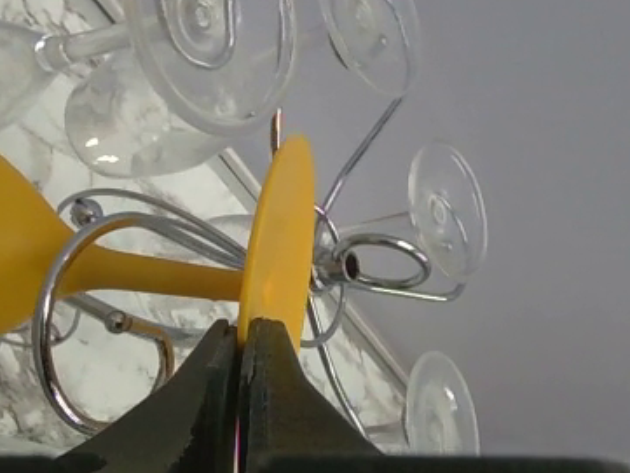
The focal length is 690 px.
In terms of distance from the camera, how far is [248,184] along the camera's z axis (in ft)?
2.46

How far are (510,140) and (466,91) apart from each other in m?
0.07

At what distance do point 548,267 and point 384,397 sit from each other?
33.0 centimetres

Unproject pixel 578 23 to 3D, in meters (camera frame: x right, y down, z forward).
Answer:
(0.193, -0.156, 0.514)

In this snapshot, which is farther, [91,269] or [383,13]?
[383,13]

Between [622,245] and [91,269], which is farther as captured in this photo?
[622,245]

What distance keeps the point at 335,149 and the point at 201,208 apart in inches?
5.82

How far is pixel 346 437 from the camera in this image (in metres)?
0.08

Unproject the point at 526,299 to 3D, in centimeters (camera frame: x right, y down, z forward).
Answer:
(24.5, 7.4, 80.9)

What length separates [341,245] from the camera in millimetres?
238

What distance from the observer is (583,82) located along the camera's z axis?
0.55 m

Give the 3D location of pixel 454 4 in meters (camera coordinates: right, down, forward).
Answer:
(0.106, -0.177, 0.529)

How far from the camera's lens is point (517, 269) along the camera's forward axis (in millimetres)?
768

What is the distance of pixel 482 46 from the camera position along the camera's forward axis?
552 mm

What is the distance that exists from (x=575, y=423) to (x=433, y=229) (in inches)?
32.06

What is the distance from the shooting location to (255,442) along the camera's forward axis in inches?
3.17

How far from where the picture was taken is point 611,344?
2.728 ft

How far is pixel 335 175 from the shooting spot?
2.364ft

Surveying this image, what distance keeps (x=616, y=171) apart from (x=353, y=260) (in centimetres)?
45.2

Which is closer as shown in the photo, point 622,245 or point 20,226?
point 20,226

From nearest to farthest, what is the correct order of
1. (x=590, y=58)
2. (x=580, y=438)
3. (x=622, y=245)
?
(x=590, y=58) < (x=622, y=245) < (x=580, y=438)

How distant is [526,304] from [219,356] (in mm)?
751

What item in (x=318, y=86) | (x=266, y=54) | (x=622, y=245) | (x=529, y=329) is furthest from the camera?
(x=529, y=329)
